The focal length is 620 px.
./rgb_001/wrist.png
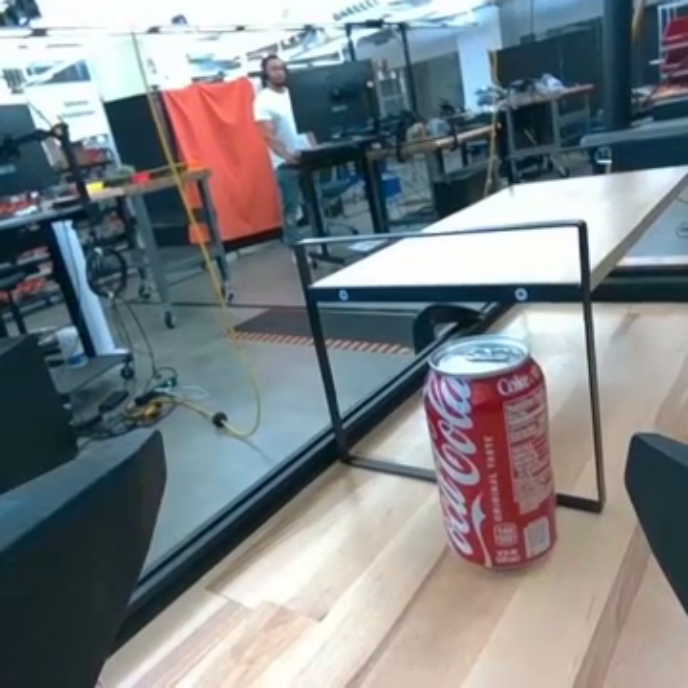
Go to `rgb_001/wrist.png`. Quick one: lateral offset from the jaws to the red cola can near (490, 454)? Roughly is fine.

right 7 centimetres

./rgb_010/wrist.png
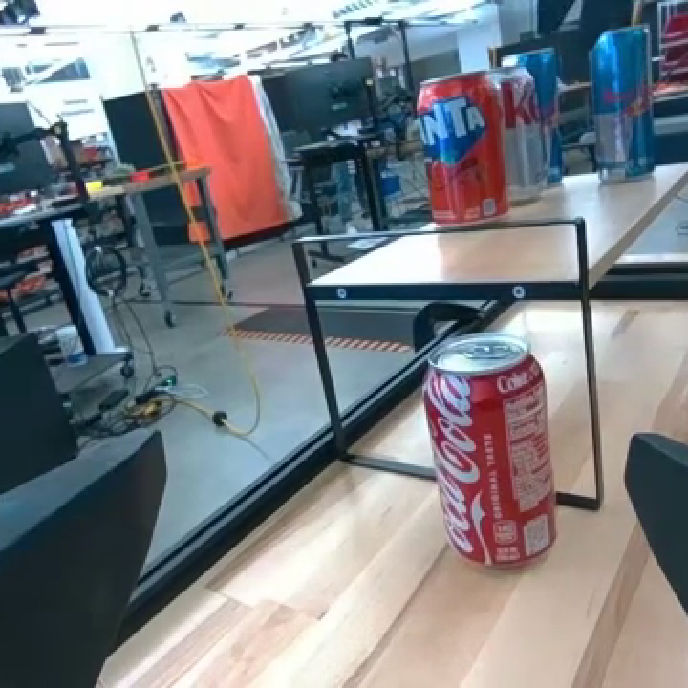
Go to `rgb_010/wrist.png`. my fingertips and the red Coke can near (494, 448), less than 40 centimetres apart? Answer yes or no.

yes

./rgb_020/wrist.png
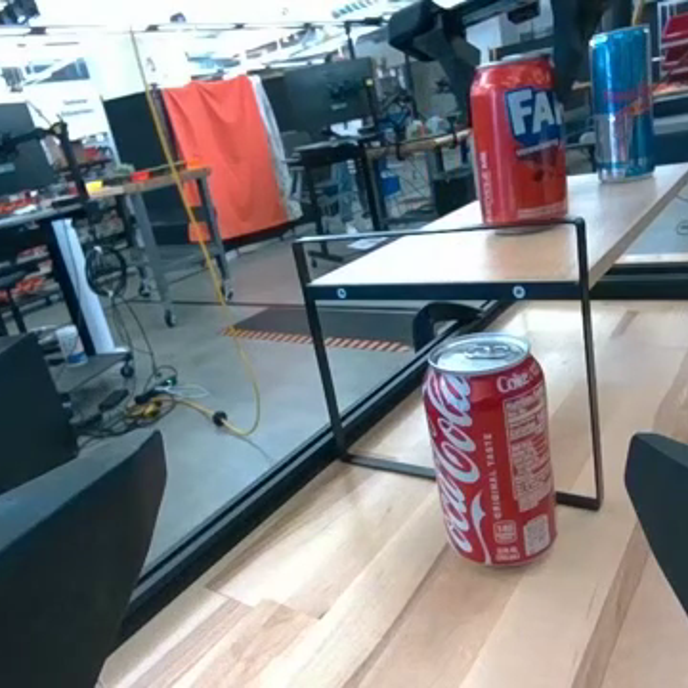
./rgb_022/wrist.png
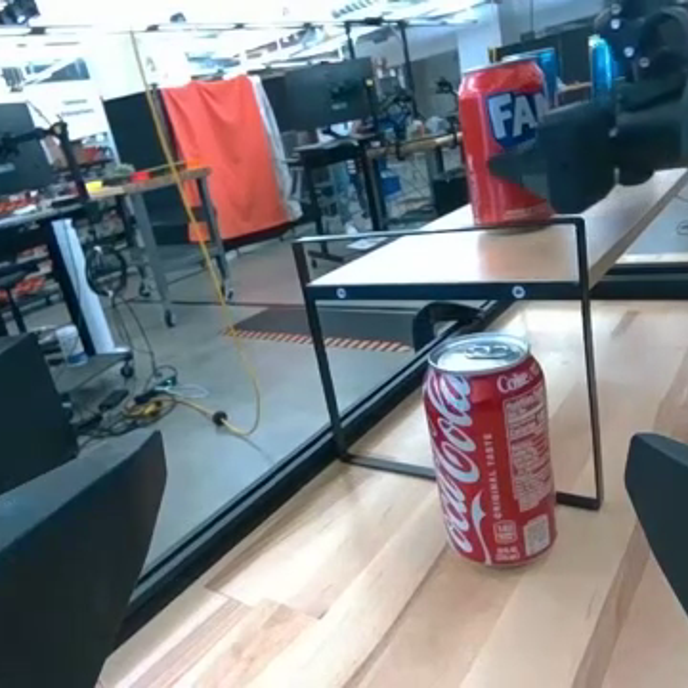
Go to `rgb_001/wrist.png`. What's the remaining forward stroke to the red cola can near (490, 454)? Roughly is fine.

18 centimetres

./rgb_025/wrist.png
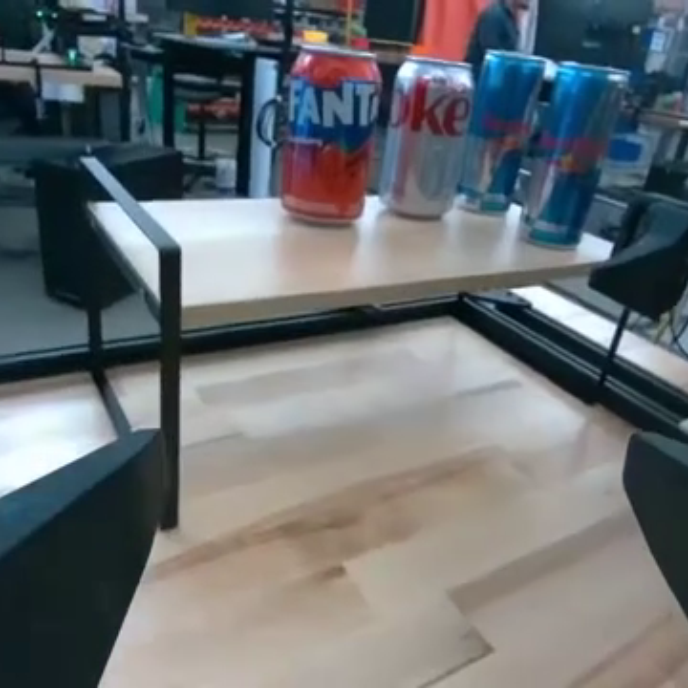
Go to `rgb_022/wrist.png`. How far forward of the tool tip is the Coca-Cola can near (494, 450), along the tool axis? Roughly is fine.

18 centimetres

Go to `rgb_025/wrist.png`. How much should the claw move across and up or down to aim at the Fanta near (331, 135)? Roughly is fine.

left 2 centimetres; up 5 centimetres

